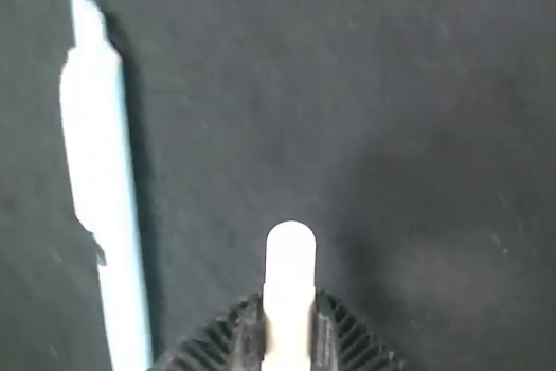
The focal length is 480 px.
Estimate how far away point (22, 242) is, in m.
0.151
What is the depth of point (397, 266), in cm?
14.7
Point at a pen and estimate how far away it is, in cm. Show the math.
Pixel: (104, 208)
Edge pixels: (73, 198), (135, 191)
Size in the image = √((135 − 73)² + (198 − 191)²) = 62 px
Physical size ≈ 1.8 cm
Distance from the camera = focal length × physical size ÷ size in the image = 480 × 1.8 ÷ 62 = 13.9 cm
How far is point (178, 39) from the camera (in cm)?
12.3
